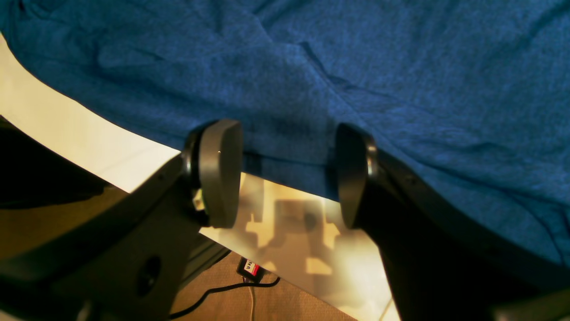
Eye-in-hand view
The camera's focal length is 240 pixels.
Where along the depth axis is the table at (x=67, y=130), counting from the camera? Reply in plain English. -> It's about 22.8cm away.
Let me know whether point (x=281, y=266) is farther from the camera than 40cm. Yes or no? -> no
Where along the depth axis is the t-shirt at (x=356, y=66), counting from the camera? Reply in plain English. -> The depth is 16.6cm.
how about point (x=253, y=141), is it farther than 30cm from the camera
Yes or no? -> no
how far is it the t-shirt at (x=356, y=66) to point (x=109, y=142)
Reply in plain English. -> ~21.8cm
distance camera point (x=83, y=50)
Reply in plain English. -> Depth: 20.9cm.
